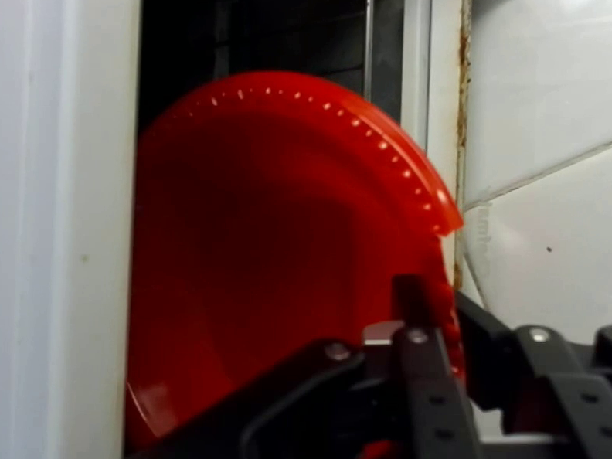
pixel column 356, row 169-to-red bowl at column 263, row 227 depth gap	4 centimetres
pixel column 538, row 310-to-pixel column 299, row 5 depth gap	4 centimetres
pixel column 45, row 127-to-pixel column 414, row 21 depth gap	14 centimetres
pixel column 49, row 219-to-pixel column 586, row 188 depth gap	13 centimetres
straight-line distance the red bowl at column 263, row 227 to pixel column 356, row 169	5 centimetres
